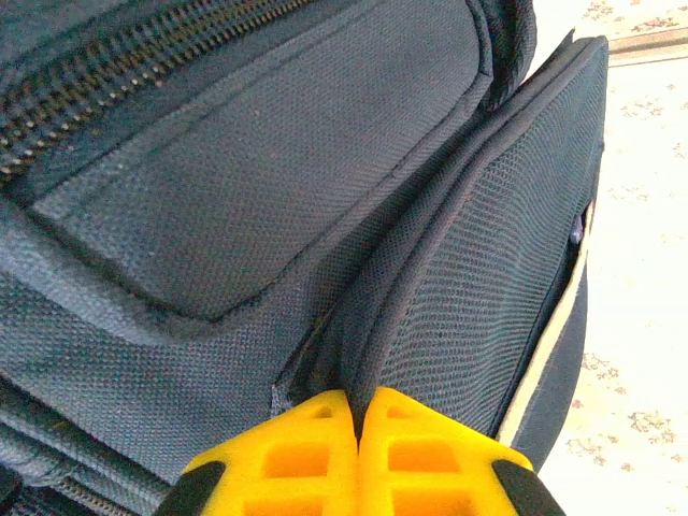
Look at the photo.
please estimate depth for pixel (449, 325)
Options: 7.0 in | 4.5 in
-> 4.5 in
Distance of pixel (565, 106) from the lens?
Options: 11.5 in | 5.8 in | 1.5 in | 2.9 in
-> 5.8 in
Guess how far pixel (352, 445) is from the lens.
Options: 1.3 in | 2.7 in
-> 2.7 in
how far away is pixel (407, 156) from the camera in this shot
Options: 2.2 in | 8.5 in | 4.3 in
-> 4.3 in
At what distance from the camera does pixel (410, 159) appear?
Options: 4.3 in | 2.1 in | 1.0 in | 8.8 in
-> 4.3 in
How much distance separates the camera from pixel (348, 158)?
Options: 2.0 in | 3.7 in
-> 3.7 in
What distance is pixel (450, 258) from the camera at?
Options: 1.1 in | 0.6 in | 2.1 in | 4.2 in
-> 4.2 in
